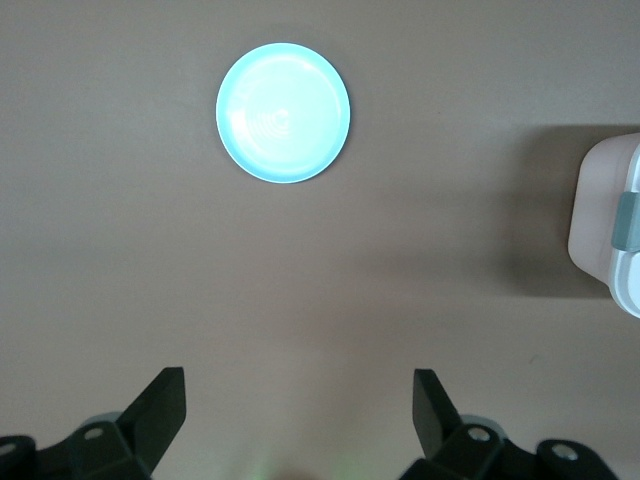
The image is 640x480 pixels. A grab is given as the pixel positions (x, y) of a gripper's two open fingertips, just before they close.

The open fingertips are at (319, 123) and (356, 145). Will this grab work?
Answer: Yes

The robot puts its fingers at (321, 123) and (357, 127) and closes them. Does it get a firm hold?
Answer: Yes

